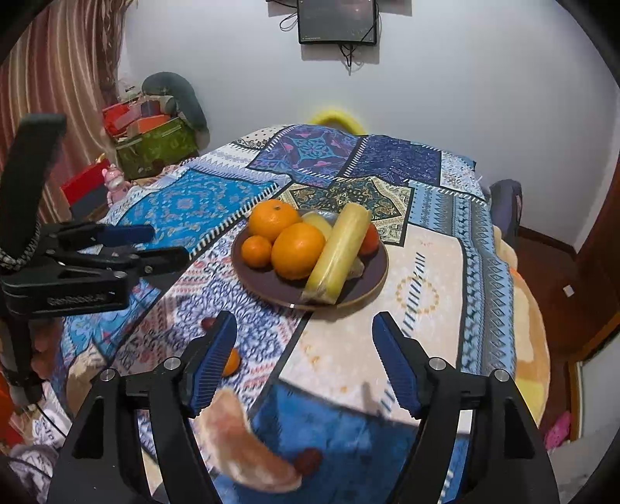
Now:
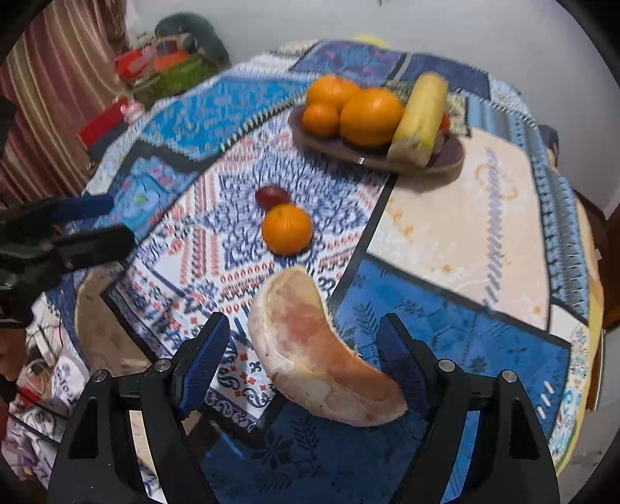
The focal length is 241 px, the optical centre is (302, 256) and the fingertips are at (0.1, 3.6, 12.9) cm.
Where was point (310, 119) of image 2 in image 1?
[247, 252]
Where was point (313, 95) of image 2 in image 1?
[252, 224]
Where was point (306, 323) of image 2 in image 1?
[229, 428]
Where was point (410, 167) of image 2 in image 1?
[321, 306]
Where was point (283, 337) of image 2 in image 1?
[213, 436]
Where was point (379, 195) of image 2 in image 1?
[295, 328]
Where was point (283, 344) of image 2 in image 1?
[214, 440]
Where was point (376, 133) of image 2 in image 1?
[296, 272]
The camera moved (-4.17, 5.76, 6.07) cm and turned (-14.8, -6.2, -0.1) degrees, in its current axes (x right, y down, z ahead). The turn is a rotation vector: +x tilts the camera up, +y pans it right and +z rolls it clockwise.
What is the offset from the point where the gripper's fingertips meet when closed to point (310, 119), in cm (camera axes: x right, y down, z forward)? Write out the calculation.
Match in image 1: (247, 252)
Lens distortion: too large to triangulate
Depth by eye: about 20.1 cm
Right of the camera: about 0.7 cm
Down from the camera: about -13.0 cm
From the fingertips = (right, down, depth) - fingertips = (0.7, -13.0, 20.1) - (0.1, 3.6, 12.9) = (0.6, -16.6, 7.2) cm
Between the fingers? no
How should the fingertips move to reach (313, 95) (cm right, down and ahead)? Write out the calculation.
Match in image 1: (252, 224)
Lens distortion: too large to triangulate
Depth by eye: about 21.6 cm
Right of the camera: about 1.1 cm
Down from the camera: about -17.2 cm
From the fingertips = (right, down, depth) - fingertips = (1.1, -17.2, 21.6) - (0.1, 3.6, 12.9) = (1.0, -20.8, 8.7) cm
Between the fingers? no
